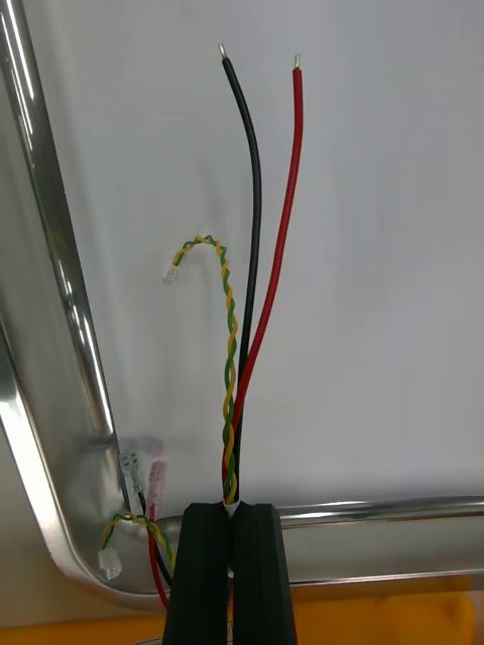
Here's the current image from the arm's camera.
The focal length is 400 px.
Prompt: At what distance from the camera does the metal tray at column 63, row 282 appear? No need to be exact.
Response: 6 inches

Prompt: At what distance from the camera does the surface at column 167, row 51 appear? No need to be exact.
Response: 5 inches

Prompt: At what distance from the camera does the surface at column 355, row 409 appear? No need to be exact.
Response: 6 inches

Prompt: At what distance from the camera does the surface at column 389, row 281 appear? No need to be exact.
Response: 6 inches

Prompt: At what distance from the camera does the surface at column 164, row 316 appear? No need to be exact.
Response: 6 inches

Prompt: At what distance from the camera does the surface at column 100, row 319 appear? No need to be exact.
Response: 6 inches

Prompt: How far is the surface at column 310, row 146 from where the picture was taken? No need to be exact.
Response: 5 inches

